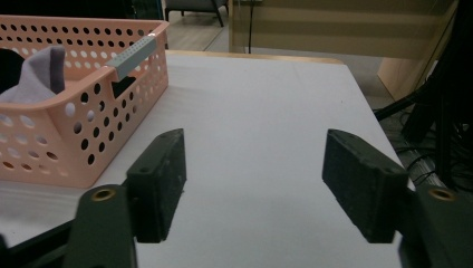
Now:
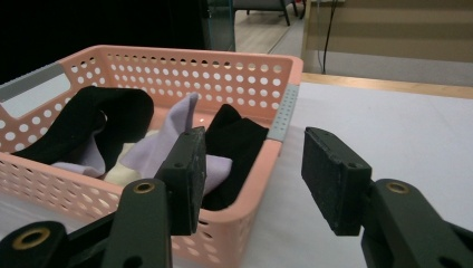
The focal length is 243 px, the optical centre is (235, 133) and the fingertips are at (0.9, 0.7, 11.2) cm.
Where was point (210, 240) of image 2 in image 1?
[46, 146]
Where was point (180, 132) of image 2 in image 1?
[43, 80]
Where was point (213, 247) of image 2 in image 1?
[54, 154]
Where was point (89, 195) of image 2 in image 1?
out of view
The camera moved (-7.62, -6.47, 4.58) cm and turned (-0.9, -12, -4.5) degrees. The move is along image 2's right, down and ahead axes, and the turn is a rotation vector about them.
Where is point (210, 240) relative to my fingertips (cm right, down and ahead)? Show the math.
In image 1: (46, 146)
Lens distortion: small
Without the rotation = (46, 146) rotated by (0.9, 12, 4.5) degrees = (117, 130)
Shift in y = 130 - 240 = -110 px
Pixels from centre = 130 - 133 = -3 px
Depth = (focal length × move down - pixels from centre × move ahead) / shift = (243 × (-6.47) - (-3) × 4.58) / (-110) = (-1572.21 - (-13.74)) / (-110) = -1558.47 / (-110) = 14.2 cm
Right of the camera = (x - centre x) × depth / focal length = (210 - 235) × 14.2 / 243 = -1.5 cm
Down from the camera = (y - centre y) × depth / focal length = (240 - 133) × 14.2 / 243 = 6.3 cm
From the fingertips = (right, down, depth) - fingertips = (-1.5, 6.3, 14.2) - (0.9, 0.7, 11.2) = (-2.4, 5.6, 3.0) cm
Is that point where the fingertips would close? no
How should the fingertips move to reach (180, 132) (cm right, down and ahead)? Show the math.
In image 1: (43, 80)
Lens distortion: small
Without the rotation = (43, 80) rotated by (0.9, 12, 4.5) degrees = (118, 71)
Shift in x = 118 - 180 = -62 px
Pixels from centre = 118 - 235 = -117 px
Depth = (focal length × move right - pixels from centre × move ahead) / shift = (243 × (-7.62) - (-117) × 4.58) / (-62) = (-1851.66 - (-535.86)) / (-62) = -1315.8 / (-62) = 21.2 cm
Right of the camera = (x - centre x) × depth / focal length = (180 - 235) × 21.2 / 243 = -4.8 cm
Down from the camera = (y - centre y) × depth / focal length = (132 - 133) × 21.2 / 243 = -0.1 cm
From the fingertips = (right, down, depth) - fingertips = (-4.8, -0.1, 21.2) - (0.9, 0.7, 11.2) = (-5.7, -0.8, 10.0) cm
Is that point where the fingertips would close? no
